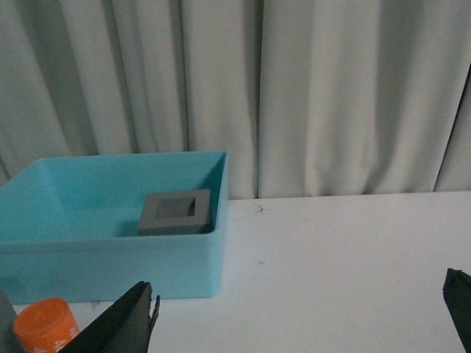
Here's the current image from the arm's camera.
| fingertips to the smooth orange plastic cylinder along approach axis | 14.5 centimetres |
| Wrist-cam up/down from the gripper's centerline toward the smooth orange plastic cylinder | down |
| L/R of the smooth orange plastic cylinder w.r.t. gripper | left |
